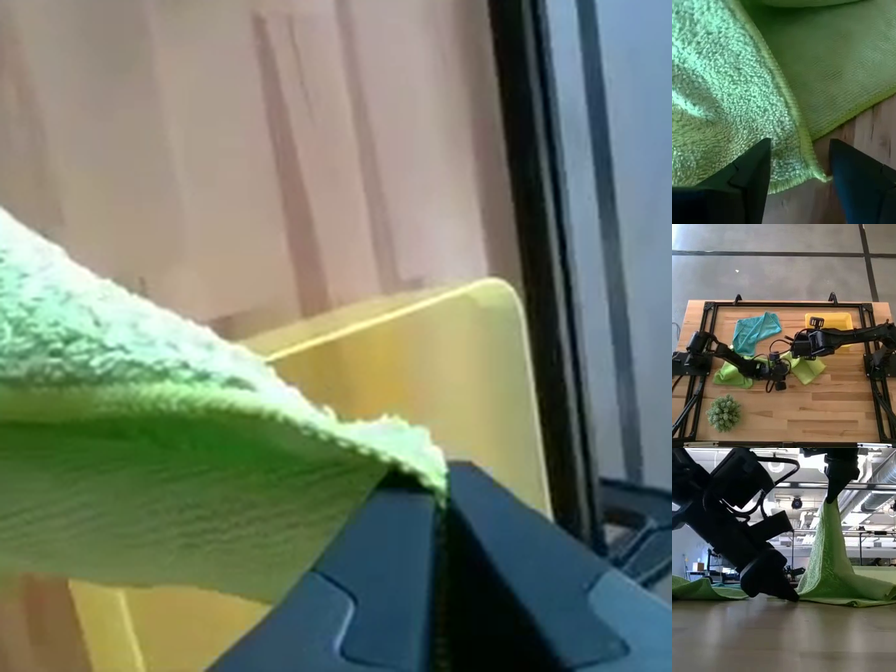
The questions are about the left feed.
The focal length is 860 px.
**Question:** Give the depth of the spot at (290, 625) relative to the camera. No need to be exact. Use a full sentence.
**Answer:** The spot at (290, 625) has a depth from the camera of 6 centimetres.

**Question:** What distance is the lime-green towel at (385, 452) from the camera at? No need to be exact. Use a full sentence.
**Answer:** Seen from the camera, the lime-green towel at (385, 452) lies at a depth of 11 centimetres.

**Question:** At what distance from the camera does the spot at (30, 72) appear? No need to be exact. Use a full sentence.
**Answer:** The estimated depth of the spot at (30, 72) from the camera is 28 centimetres.

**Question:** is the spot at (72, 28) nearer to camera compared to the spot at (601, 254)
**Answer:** Yes

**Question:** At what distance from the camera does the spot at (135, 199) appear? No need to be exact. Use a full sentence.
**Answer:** Along the camera's viewing axis, the spot at (135, 199) is 31 centimetres out.

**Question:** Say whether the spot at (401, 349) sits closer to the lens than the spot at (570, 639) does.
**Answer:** No

